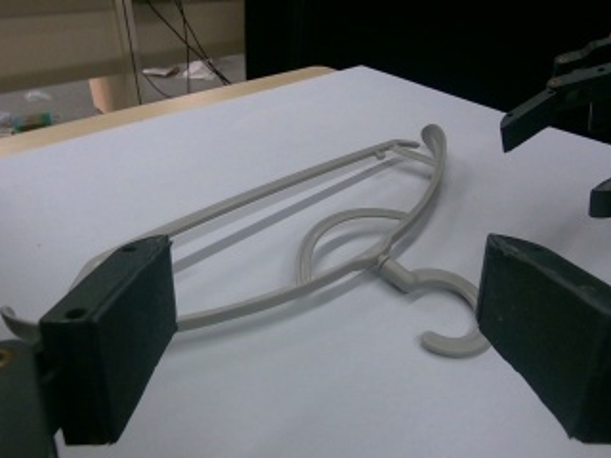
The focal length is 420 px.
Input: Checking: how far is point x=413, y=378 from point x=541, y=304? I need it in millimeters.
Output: Somewhere around 169 mm.
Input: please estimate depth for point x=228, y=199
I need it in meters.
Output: 0.353 m, roughly.
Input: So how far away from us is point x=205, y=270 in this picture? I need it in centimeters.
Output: About 29.0 cm from the camera.
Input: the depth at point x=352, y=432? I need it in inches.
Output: 8.1 in, roughly.
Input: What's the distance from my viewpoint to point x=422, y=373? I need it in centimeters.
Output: 23.6 cm from the camera.
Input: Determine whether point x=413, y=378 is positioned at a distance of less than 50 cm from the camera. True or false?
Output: true
